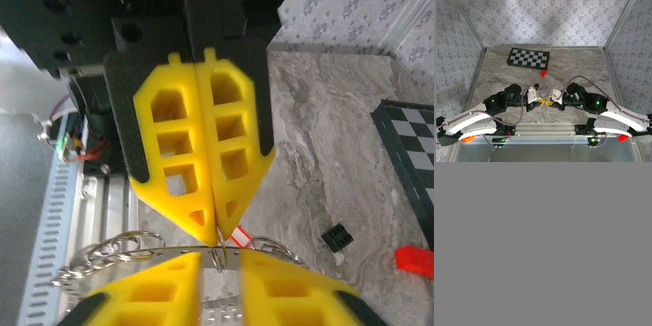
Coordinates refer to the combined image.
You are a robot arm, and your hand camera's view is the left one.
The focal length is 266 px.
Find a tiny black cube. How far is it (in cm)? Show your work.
Pixel: (337, 236)
Edge pixels: (328, 245), (346, 231)
Span in the image = sqrt((346 - 328)^2 + (245 - 231)^2) = 23 px
Physical span: about 3.5 cm
Depth = focal length * physical span / span in the image = 266 * 3.5 / 23 = 40.5 cm
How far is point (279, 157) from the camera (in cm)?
48.9
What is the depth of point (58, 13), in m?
0.076
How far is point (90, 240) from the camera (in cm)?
35.9
